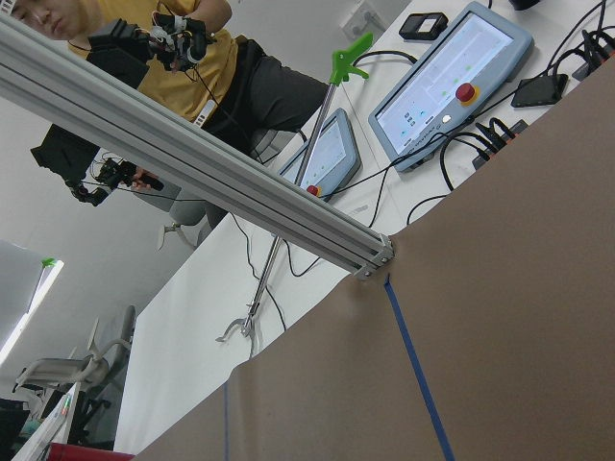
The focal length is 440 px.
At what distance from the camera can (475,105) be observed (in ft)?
2.363

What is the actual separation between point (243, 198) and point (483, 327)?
11.65 inches

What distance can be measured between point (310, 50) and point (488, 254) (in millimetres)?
2088

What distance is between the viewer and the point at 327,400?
60.3cm

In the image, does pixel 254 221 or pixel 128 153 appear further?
pixel 254 221

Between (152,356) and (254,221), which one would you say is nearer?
(254,221)

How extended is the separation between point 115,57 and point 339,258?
0.743 m

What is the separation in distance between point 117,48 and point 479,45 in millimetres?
751

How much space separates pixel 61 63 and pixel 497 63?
63.2cm

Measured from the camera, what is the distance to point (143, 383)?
54.84 inches

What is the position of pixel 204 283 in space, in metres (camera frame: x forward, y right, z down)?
(1.351, -0.317, 0.167)

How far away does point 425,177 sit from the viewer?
0.787 meters

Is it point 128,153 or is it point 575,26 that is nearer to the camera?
point 128,153

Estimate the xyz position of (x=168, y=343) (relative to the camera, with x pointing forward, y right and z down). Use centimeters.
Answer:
(137.2, -43.2, 35.3)

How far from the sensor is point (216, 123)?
1.564 metres

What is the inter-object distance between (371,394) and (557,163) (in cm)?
34.2

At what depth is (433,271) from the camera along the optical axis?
549 millimetres

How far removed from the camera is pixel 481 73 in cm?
73.9

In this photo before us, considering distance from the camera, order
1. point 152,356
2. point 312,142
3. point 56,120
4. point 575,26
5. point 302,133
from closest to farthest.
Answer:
point 56,120 < point 575,26 < point 312,142 < point 302,133 < point 152,356

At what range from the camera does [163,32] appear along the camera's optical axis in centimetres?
102.1

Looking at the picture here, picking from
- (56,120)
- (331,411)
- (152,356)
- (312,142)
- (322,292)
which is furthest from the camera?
(152,356)

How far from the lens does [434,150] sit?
2.518 feet

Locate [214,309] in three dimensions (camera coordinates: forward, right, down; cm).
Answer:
(121.6, -25.7, 22.1)
